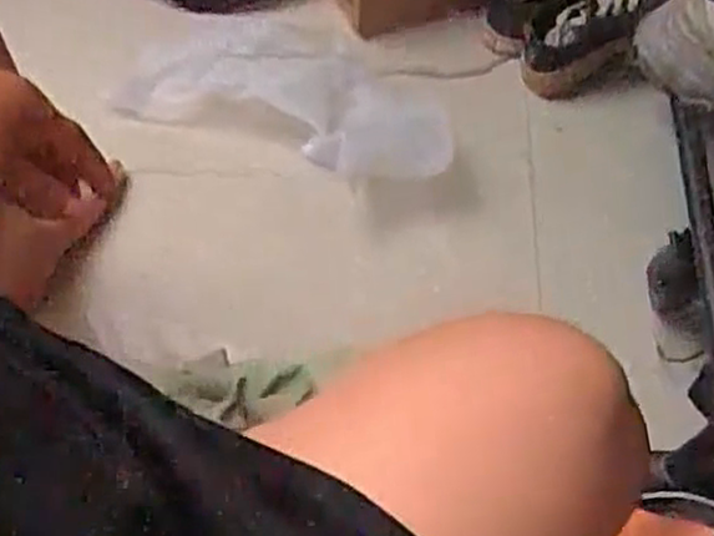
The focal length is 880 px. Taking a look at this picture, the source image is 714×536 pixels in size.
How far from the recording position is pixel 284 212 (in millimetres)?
932

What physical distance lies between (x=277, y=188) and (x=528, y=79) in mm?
340

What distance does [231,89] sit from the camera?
1022 millimetres

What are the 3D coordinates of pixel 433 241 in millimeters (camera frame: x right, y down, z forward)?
(82, -29, 951)

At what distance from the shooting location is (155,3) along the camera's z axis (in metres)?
1.114

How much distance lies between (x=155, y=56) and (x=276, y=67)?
157mm

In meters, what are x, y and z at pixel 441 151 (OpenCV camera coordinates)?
(0.089, -0.122, 0.929)

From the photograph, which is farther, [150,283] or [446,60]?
[446,60]

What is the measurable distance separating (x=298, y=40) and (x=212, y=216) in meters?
0.239

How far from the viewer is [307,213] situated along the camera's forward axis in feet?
3.053

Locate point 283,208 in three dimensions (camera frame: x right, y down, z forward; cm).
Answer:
(-7.7, -6.2, 93.4)

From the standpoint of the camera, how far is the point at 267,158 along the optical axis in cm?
98.2

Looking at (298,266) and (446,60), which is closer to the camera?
(298,266)

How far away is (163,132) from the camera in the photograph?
102.5 centimetres

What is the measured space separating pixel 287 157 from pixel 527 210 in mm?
269

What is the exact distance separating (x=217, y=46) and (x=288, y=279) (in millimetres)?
304

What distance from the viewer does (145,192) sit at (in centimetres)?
98.7

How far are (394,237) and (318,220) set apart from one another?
84mm

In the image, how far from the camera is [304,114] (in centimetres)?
98.7

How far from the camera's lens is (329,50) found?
1025 mm

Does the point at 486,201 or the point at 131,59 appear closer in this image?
the point at 486,201
